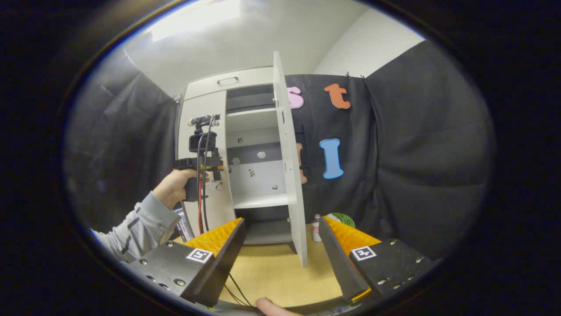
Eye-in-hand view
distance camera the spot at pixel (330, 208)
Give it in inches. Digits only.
36.8
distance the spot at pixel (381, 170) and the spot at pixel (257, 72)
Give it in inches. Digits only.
43.8
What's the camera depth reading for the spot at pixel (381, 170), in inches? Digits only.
34.6
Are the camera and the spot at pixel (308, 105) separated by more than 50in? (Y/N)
N
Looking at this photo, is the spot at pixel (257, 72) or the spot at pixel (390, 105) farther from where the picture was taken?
spot at pixel (390, 105)
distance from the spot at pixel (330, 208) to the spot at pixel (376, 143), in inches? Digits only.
25.8
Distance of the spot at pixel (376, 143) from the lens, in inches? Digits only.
34.7
